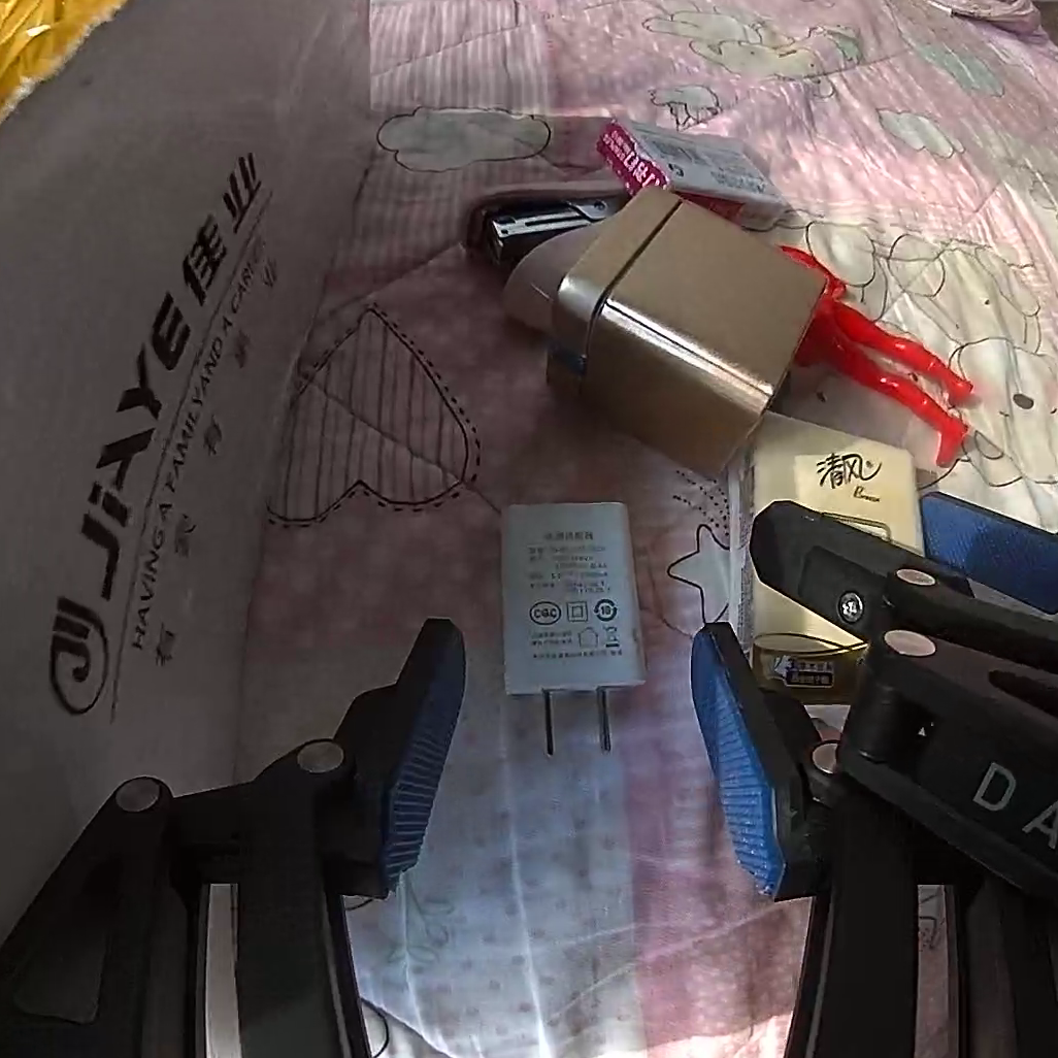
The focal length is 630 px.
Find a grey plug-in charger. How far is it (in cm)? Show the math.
Pixel: (572, 599)
Edges: (501, 632), (640, 622)
Span in the image = √((640 - 501)² + (632 - 622)²) = 139 px
Physical span ≈ 3.1 cm
Distance = focal length × physical span / span in the image = 630 × 3.1 / 139 = 14.1 cm
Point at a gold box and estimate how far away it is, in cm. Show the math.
Pixel: (681, 331)
Edges: (568, 264), (780, 385)
Span in the image = √((780 - 568)² + (385 - 264)²) = 244 px
Physical span ≈ 5.3 cm
Distance = focal length × physical span / span in the image = 630 × 5.3 / 244 = 13.7 cm
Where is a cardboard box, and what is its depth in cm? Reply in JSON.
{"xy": [62, 393], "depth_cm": 6.1}
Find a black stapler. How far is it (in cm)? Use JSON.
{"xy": [536, 223], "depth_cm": 18.3}
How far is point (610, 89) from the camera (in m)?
0.250
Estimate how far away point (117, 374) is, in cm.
7.4
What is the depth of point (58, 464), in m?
0.062
